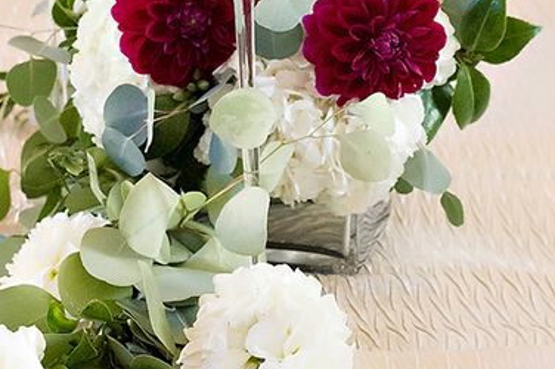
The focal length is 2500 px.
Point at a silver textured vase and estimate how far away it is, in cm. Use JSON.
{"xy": [323, 236], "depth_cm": 172.9}
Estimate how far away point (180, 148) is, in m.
1.671
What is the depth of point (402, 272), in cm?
175.4
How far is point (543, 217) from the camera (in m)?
1.847
